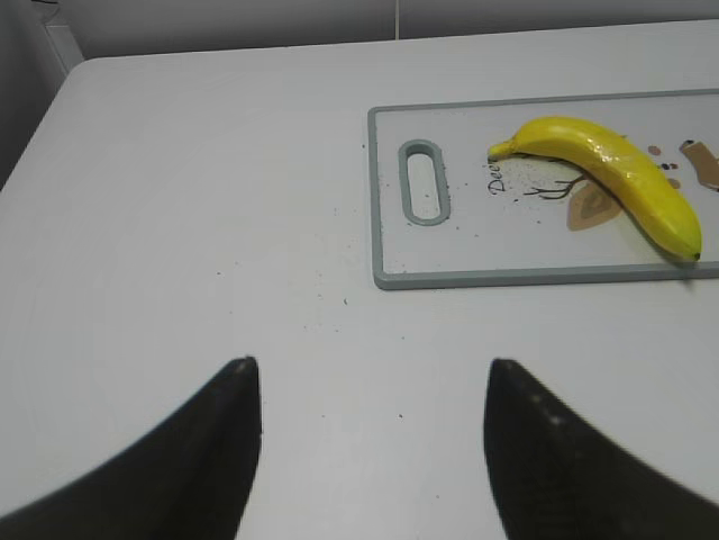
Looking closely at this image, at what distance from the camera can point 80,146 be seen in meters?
0.549

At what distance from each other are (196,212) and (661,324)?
377mm

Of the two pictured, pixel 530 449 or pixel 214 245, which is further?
pixel 214 245

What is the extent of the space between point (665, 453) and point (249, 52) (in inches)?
22.33

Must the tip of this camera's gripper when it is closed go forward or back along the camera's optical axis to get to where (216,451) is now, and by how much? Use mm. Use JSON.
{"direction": "back", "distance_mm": 22}

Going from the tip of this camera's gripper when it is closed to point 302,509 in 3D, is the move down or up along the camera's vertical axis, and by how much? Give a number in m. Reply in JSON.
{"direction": "down", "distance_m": 0.116}

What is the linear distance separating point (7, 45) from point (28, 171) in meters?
0.225

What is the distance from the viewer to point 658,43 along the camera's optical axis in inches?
24.14

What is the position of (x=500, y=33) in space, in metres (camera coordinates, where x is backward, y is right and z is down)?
(-0.643, 0.159, -0.254)

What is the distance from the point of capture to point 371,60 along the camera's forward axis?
622mm

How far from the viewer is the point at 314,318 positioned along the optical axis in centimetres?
40.6

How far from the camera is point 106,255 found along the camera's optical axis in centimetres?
45.6

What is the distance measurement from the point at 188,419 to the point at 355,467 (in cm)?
26.4

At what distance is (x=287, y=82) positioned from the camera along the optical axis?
1.980ft

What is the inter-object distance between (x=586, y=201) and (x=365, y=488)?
0.291 metres

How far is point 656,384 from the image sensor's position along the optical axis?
0.361 meters

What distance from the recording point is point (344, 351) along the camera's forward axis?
0.388 meters

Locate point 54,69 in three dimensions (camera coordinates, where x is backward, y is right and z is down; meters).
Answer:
(-0.714, -0.396, -0.235)

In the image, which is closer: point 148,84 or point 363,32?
point 148,84

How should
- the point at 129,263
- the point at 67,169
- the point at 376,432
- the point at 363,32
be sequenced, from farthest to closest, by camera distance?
the point at 363,32 > the point at 67,169 > the point at 129,263 > the point at 376,432

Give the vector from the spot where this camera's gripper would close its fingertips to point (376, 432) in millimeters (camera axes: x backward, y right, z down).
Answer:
(-229, 6, 81)

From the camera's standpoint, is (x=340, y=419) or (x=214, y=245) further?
(x=214, y=245)

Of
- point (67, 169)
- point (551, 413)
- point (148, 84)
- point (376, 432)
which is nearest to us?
point (551, 413)

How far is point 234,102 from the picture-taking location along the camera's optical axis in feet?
1.916

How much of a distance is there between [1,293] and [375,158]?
32.7 cm

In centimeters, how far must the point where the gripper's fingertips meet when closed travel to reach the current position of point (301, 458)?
24.4

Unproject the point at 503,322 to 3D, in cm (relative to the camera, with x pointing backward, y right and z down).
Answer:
(-39.7, 10.1, 5.0)
